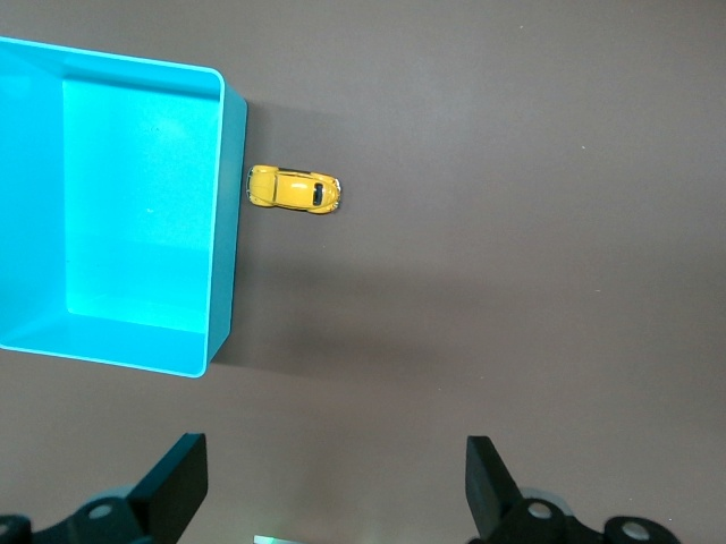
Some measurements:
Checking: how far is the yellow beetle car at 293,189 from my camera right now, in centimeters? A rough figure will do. Around 50 cm.
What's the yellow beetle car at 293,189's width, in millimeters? Something like 44 mm.
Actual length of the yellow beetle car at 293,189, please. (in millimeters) Somewhere around 107 mm.
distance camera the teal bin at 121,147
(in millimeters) Estimated at 533 mm.
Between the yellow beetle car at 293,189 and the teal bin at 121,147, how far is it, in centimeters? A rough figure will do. That's roughly 22 cm.
